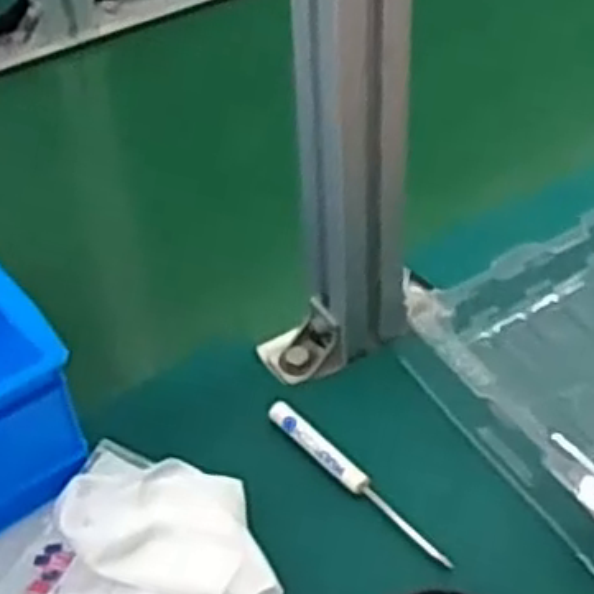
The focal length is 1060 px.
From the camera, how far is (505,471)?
0.53 m

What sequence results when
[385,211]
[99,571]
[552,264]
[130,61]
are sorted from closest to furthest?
1. [99,571]
2. [385,211]
3. [552,264]
4. [130,61]

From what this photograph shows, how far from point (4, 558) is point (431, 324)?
25.9cm

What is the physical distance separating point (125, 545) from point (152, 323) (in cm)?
54.4

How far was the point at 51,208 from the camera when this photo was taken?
0.97 metres

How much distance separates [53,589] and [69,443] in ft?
0.24

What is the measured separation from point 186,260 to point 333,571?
557mm

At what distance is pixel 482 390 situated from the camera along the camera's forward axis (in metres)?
0.55

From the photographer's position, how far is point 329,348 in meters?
0.60

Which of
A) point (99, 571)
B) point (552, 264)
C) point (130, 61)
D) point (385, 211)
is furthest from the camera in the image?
point (130, 61)

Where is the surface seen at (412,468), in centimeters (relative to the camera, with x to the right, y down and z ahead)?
(5.9, 8.8, 54.4)

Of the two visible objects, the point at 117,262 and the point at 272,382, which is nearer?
the point at 272,382

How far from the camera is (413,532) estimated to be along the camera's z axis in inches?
20.41

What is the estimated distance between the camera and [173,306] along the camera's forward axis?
102.8 cm

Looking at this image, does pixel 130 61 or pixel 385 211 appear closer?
pixel 385 211

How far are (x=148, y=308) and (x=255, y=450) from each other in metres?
0.50

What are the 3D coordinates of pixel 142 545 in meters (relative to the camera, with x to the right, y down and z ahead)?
(-0.072, 0.116, 0.496)

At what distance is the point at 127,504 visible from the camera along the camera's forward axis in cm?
50.7

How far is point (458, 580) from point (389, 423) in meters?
0.10

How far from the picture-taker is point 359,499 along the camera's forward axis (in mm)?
532

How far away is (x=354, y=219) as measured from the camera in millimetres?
535

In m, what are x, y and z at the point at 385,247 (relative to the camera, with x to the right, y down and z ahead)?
(0.047, -0.026, 0.566)

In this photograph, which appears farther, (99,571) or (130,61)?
(130,61)
